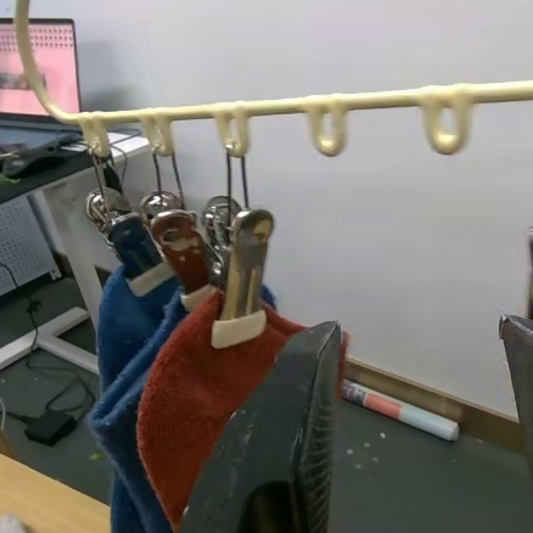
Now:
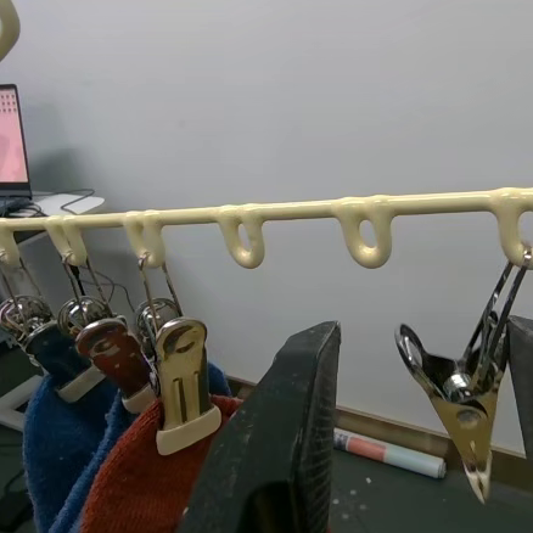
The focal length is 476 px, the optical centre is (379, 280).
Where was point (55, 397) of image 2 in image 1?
[126, 287]
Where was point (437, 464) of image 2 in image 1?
[450, 427]
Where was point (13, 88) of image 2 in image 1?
[71, 23]
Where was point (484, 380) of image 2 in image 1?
moved
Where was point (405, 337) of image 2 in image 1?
moved
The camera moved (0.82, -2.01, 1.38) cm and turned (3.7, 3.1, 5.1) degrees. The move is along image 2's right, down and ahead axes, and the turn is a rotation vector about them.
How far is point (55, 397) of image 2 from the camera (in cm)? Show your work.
In image 1: (126, 287)
Lens distortion: too large to triangulate
Depth ~ 18.8 cm
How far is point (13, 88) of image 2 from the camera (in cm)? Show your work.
In image 1: (71, 23)
Lens distortion: too large to triangulate
Depth ~ 98.3 cm
